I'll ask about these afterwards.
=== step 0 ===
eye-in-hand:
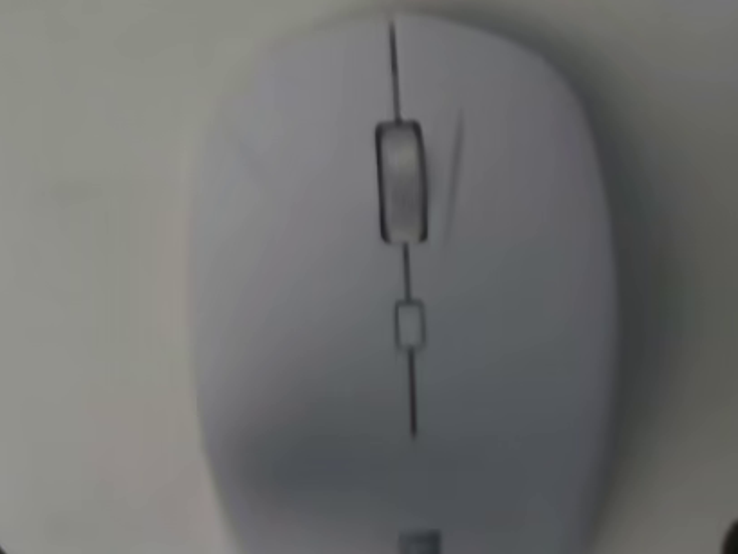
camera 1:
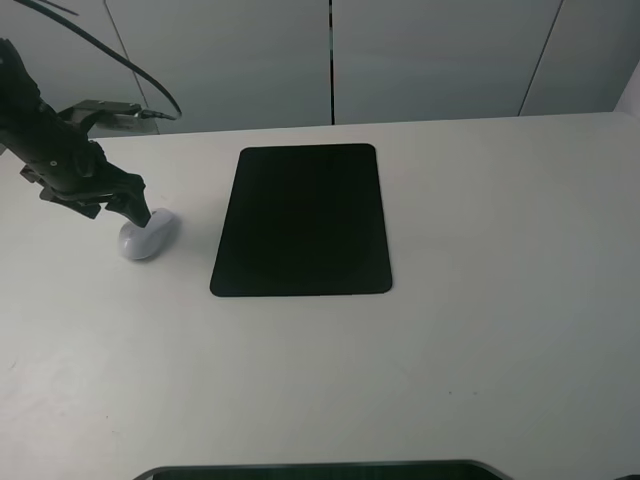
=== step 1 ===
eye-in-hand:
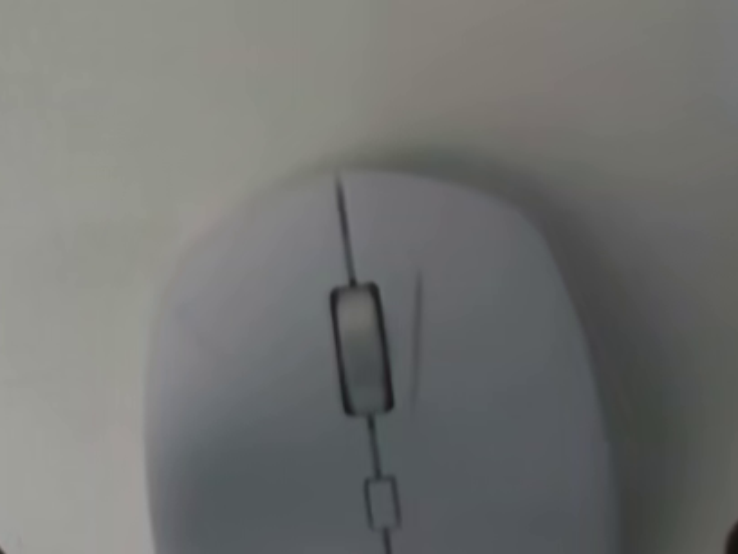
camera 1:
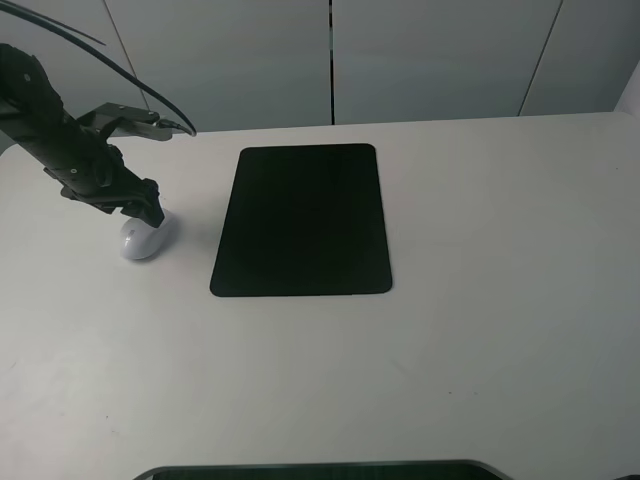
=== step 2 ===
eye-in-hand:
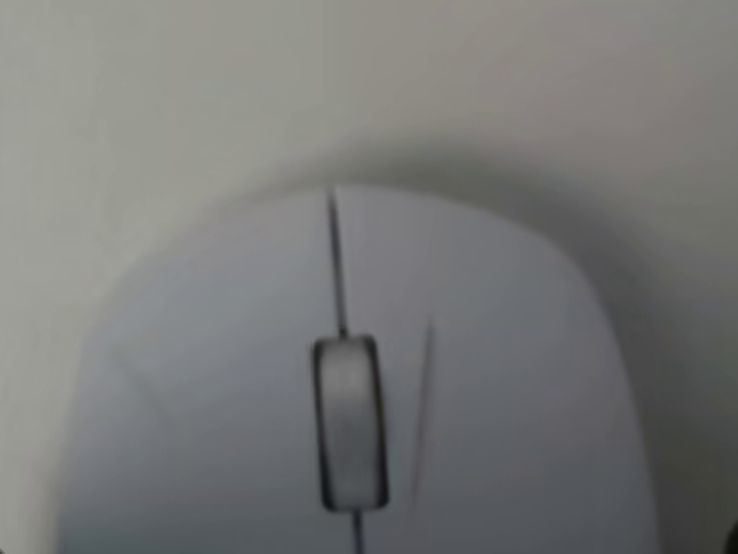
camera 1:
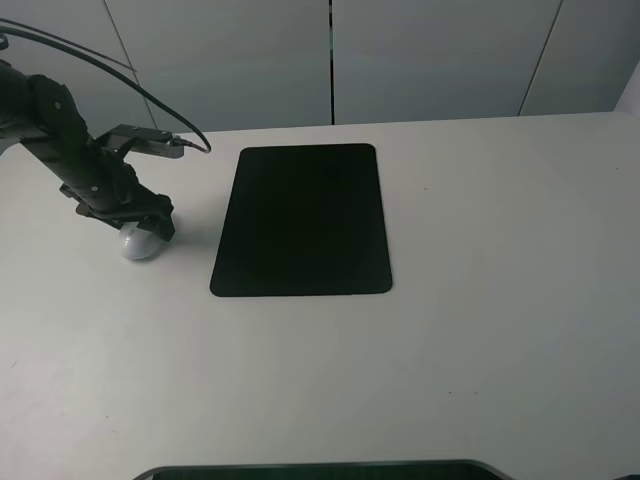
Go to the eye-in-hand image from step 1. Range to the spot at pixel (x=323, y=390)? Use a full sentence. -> The camera is separated from the spot at pixel (x=323, y=390) by 137 mm.
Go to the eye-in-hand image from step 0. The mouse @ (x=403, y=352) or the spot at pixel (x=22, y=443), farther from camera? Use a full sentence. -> Of the mouse @ (x=403, y=352) and the spot at pixel (x=22, y=443), the camera is farther from the spot at pixel (x=22, y=443).
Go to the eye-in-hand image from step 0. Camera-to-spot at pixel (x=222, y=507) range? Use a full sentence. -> From where the picture was taken, the spot at pixel (x=222, y=507) is about 152 mm away.
